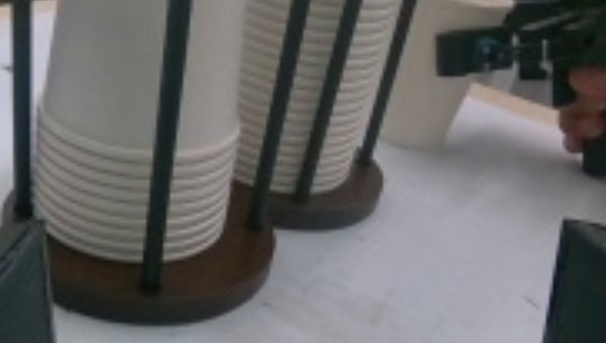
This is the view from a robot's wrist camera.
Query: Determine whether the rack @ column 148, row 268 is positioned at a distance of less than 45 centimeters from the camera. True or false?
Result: true
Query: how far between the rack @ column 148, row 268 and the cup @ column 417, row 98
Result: 24.5 centimeters
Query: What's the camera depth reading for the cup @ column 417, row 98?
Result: 43.9 centimeters
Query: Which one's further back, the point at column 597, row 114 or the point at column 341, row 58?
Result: the point at column 597, row 114
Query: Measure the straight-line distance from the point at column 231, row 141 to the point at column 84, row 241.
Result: 6.3 centimeters
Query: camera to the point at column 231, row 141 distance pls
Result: 26.2 centimeters
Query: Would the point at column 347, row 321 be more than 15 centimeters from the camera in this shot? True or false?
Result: true
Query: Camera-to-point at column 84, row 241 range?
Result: 25.0 centimeters
